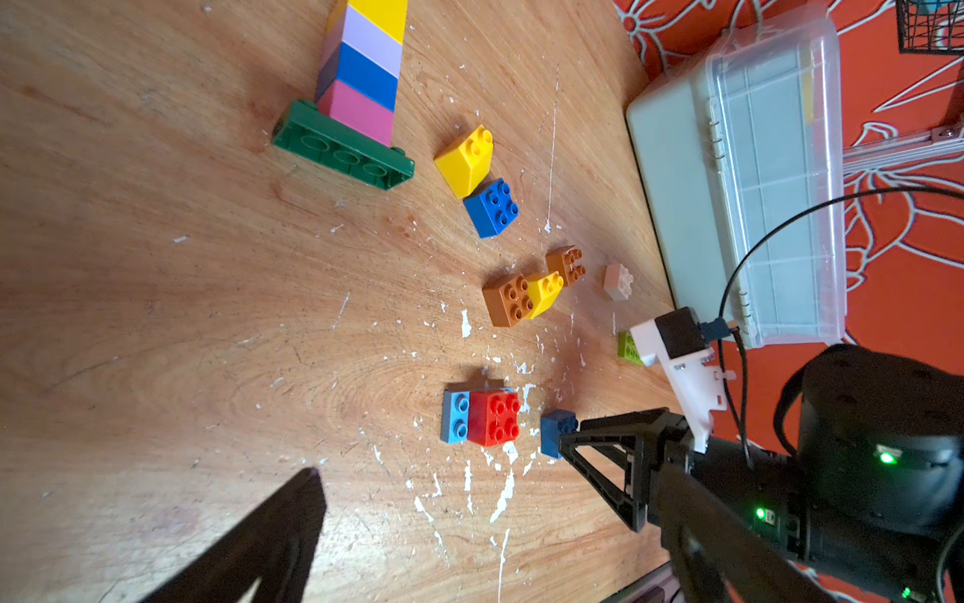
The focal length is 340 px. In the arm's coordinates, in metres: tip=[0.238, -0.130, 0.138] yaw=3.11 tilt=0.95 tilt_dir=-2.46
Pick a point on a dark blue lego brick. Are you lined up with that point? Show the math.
Dark blue lego brick: pixel (493, 210)
Spot straight below the gripper: (319, 409)
Gap right in the picture ≈ 0.114 m
Gap up in the picture ≈ 0.123 m
Picture right, in the arm's axes = (cos(yaw), sin(yaw)) = (cos(3.11), sin(3.11)) = (-1.000, 0.032)
Picture up, in the arm's axes = (-sin(yaw), cos(yaw)) = (-0.032, -1.000)
Move = gap right × picture right + gap up × picture up = 0.114 × (-1.000, 0.032) + 0.123 × (-0.032, -1.000) = (-0.118, -0.119) m
New position = tip + move = (0.238, -0.130) + (-0.118, -0.119) = (0.120, -0.249) m
Distance to move = √((-0.118)² + (-0.119)²) = 0.168 m
Lined up (within 0.02 m)? 0.168 ≥ 0.02, so no
